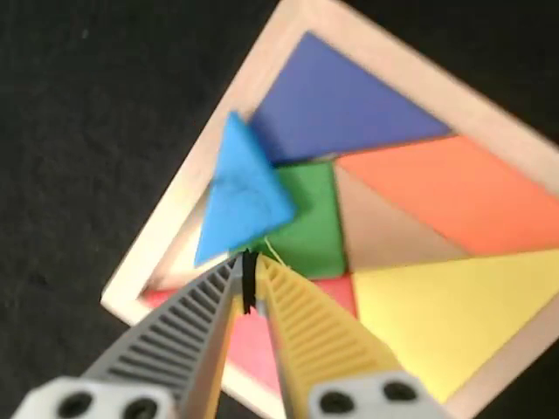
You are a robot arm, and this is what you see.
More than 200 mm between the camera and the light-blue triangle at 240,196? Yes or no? No
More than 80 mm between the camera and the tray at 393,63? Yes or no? Yes
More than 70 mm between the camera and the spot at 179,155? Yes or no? Yes
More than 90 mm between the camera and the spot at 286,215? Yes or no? Yes
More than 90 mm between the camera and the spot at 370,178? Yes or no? Yes
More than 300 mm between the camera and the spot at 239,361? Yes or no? No
